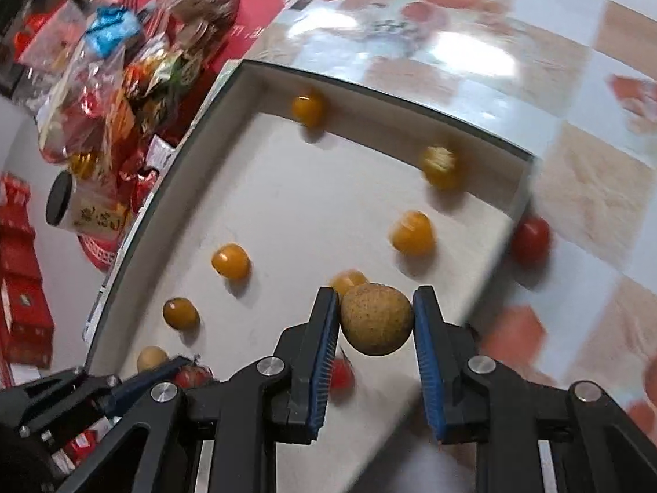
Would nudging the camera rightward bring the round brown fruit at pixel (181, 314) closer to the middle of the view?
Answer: no
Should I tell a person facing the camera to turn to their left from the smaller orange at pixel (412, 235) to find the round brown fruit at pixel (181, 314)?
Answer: no
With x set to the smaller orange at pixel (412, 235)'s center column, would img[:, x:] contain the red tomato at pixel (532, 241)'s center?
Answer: yes
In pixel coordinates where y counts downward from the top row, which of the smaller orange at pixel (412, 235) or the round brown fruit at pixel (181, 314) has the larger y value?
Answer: the round brown fruit
